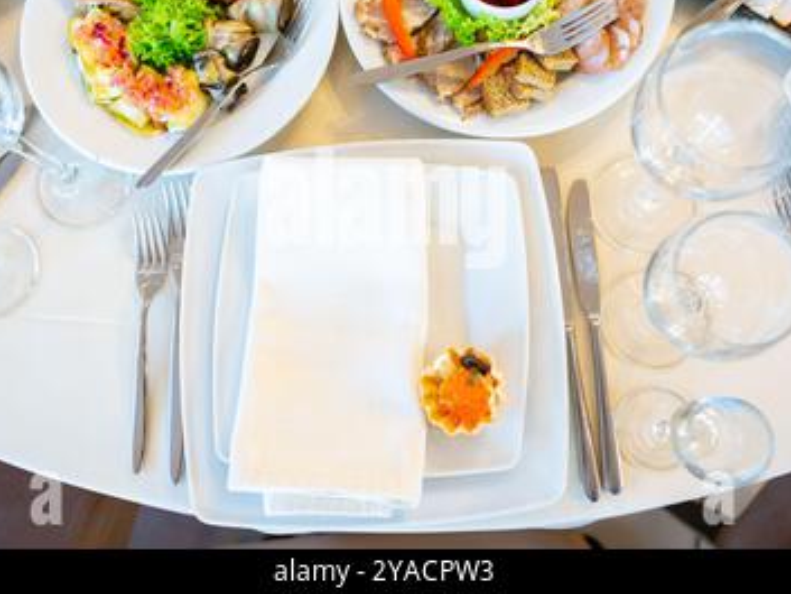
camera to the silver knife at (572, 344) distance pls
about 764 millimetres
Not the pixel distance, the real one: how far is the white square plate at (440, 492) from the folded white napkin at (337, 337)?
about 116 millimetres
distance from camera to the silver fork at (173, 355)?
about 783 millimetres
